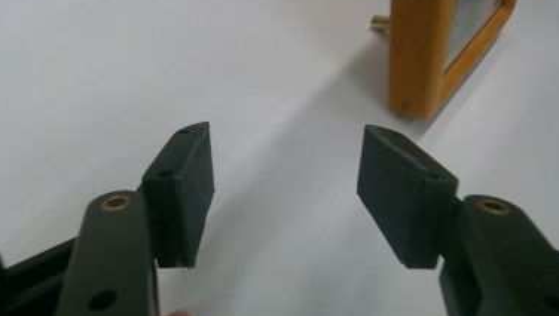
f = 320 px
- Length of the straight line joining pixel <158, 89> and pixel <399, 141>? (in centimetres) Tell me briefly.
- Roughly 12.2 centimeters in a straight line.
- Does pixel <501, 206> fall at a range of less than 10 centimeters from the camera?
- Yep.
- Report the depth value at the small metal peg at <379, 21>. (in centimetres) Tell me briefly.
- I'd estimate 20.6 centimeters.
